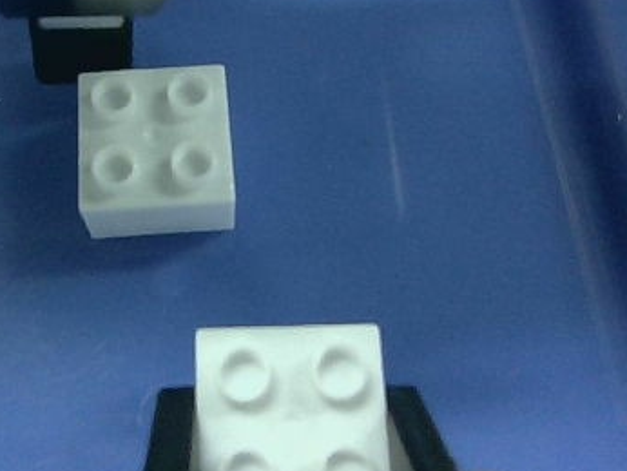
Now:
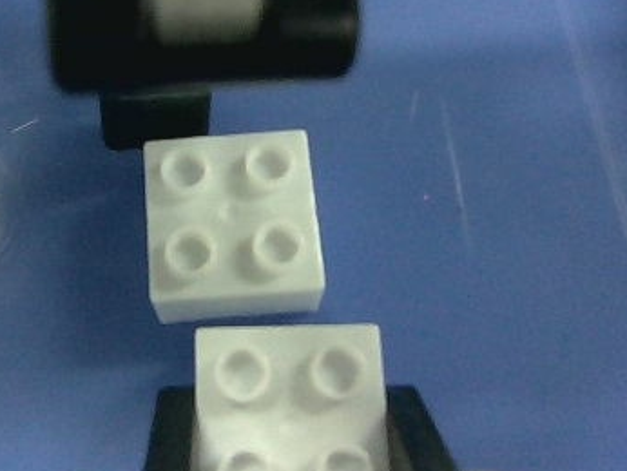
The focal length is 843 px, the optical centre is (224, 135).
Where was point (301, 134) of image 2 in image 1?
[220, 68]
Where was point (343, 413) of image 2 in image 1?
moved
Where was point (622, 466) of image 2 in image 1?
[498, 366]
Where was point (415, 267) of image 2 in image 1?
[324, 194]
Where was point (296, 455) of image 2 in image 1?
moved
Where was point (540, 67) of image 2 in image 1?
[444, 21]
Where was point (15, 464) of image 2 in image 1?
out of view
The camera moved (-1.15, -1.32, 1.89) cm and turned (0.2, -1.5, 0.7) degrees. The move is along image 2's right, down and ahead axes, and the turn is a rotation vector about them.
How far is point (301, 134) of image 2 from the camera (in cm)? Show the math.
Same point in image 1: (220, 68)
Lens distortion: small
With the camera's turn undone = (220, 68) rotated by (-0.2, 1.5, -0.7) degrees = (241, 71)
Disparity in y = 71 − 134 = -63 px
Pixels from centre = 71 − 135 = -64 px
Depth = (focal length × move down − pixels from centre × move ahead) ÷ disparity = (843 × (-1.32) − (-64) × 1.89) ÷ (-63) = (-1112.76 − (-120.96)) ÷ (-63) = -991.8 ÷ (-63) = 15.7 cm
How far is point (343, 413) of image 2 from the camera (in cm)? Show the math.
Same point in image 1: it moved, so can't triangulate
Depth by eye ≈ 14.0 cm
